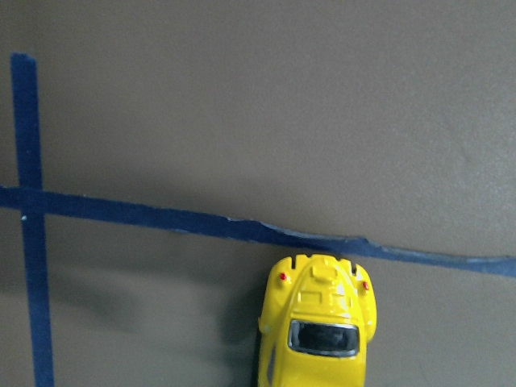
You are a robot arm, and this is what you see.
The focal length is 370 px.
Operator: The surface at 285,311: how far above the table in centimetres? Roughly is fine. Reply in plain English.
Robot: It's 3 centimetres up.
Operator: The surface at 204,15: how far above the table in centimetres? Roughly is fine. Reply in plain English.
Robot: It's 0 centimetres up.
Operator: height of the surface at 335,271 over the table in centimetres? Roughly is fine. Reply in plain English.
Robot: Its height is 2 centimetres.
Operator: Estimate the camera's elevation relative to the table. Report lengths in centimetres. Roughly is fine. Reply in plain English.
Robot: The camera is at 15 centimetres.
